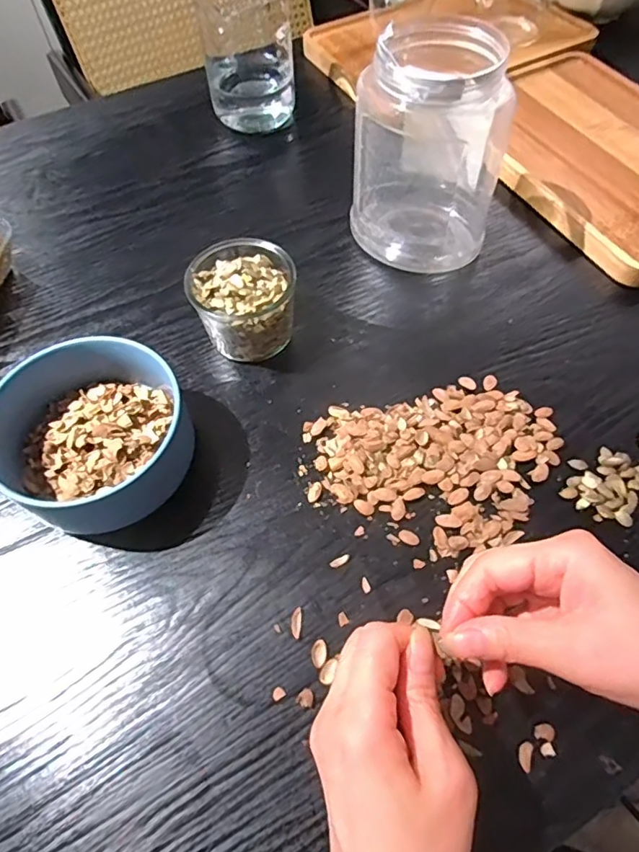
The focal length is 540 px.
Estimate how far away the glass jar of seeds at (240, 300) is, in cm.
41.4
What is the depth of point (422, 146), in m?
0.376
